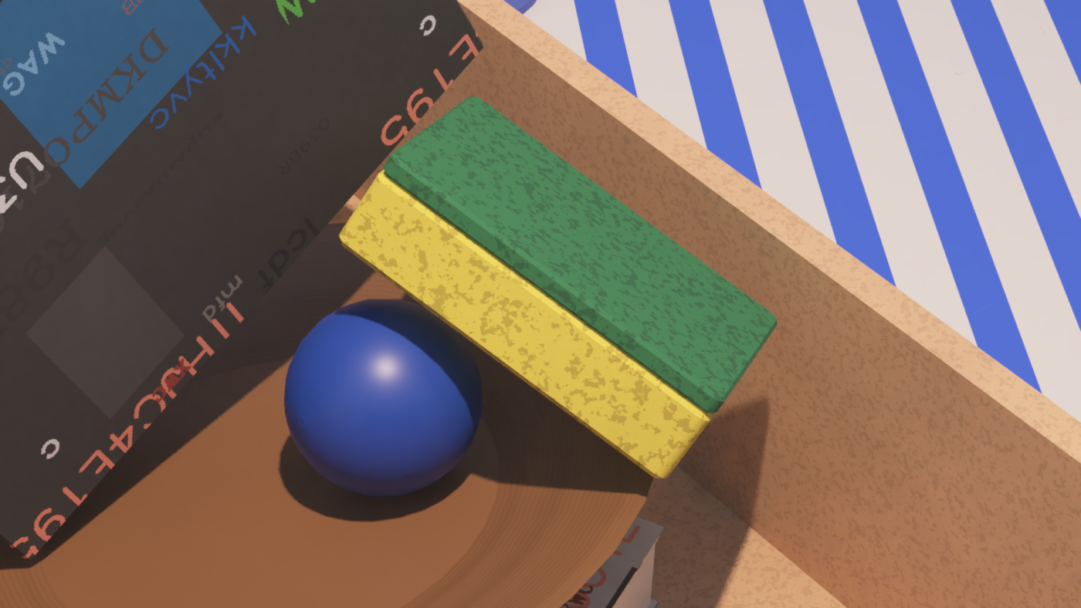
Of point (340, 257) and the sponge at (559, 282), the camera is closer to the sponge at (559, 282).
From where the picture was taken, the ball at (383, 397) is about 740 millimeters away.
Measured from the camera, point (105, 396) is 757 millimeters away.
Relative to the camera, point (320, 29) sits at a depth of 749 millimeters.
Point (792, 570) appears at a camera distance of 838 millimeters.
